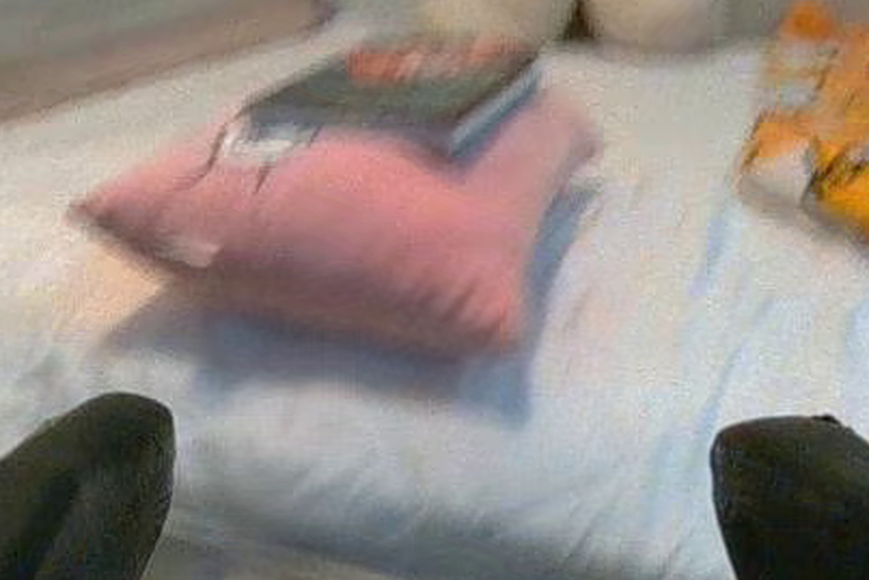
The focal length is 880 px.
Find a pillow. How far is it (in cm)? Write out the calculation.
Position in the image: (335, 229)
Edges: (329, 129), (349, 333)
Size in pixels = √((349 - 329)² + (333 - 129)²) = 205 px
Physical size ≈ 12.0 cm
Distance from the camera = focal length · physical size / size in pixels = 880 · 12.0 / 205 = 51.5 cm
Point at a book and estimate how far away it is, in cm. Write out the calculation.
Position in the image: (445, 93)
Edges: (275, 89), (525, 99)
Size in pixels = √((525 - 275)² + (99 - 89)²) = 250 px
Physical size ≈ 16.6 cm
Distance from the camera = focal length · physical size / size in pixels = 880 · 16.6 / 250 = 58.4 cm
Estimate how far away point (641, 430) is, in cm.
44.9
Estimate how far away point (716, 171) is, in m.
0.77
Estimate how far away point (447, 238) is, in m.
0.47
